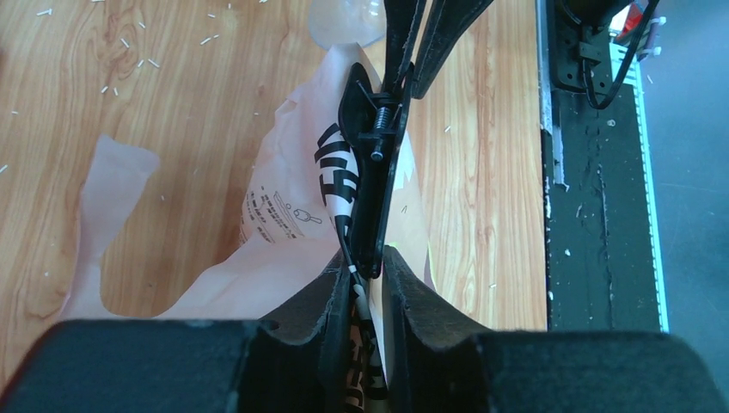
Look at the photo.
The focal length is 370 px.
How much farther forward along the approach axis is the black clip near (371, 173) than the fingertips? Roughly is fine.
~0.01 metres

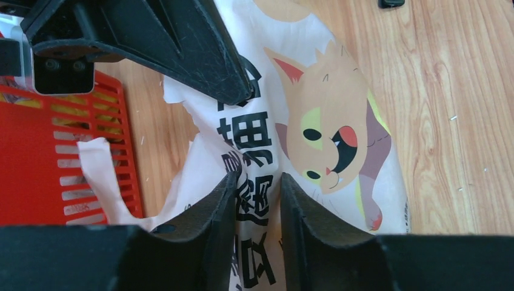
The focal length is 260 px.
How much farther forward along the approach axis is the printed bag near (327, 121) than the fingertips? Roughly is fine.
~0.03 metres

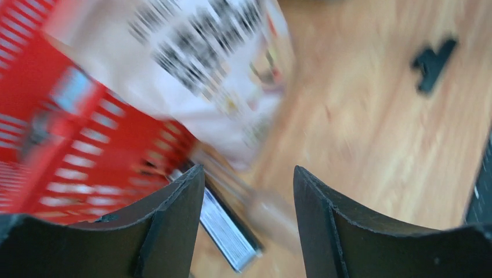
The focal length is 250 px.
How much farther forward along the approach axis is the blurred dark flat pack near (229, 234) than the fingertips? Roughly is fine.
~0.04 metres

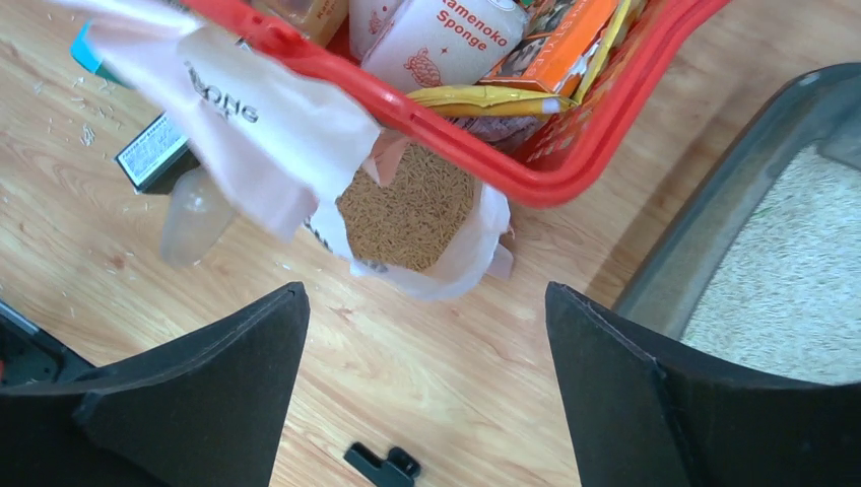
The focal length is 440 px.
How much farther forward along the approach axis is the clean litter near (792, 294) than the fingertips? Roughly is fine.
~0.12 metres

